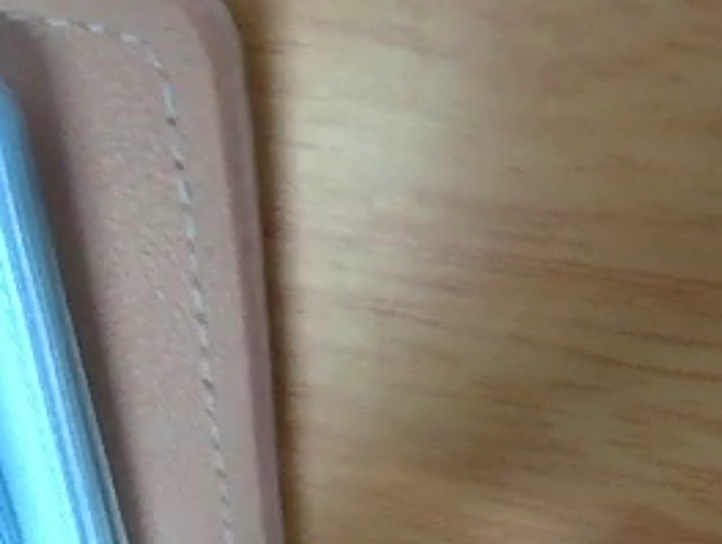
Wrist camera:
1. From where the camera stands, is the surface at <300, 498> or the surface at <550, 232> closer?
the surface at <550, 232>
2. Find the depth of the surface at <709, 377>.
6.9 centimeters
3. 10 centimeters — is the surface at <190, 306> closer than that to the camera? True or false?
true
